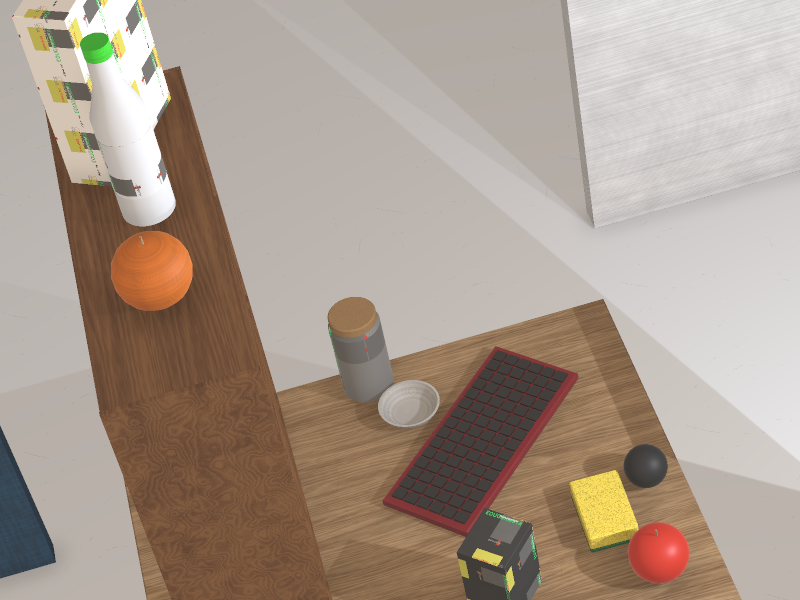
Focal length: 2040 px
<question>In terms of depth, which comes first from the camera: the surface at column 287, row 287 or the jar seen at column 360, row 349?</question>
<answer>the jar seen at column 360, row 349</answer>
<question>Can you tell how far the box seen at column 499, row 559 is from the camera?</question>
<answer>2.45 m</answer>
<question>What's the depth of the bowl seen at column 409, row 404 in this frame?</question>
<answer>2.80 m</answer>
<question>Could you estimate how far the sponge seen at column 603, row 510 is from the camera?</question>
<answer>2.59 m</answer>
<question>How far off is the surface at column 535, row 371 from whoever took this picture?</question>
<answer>2.79 m</answer>
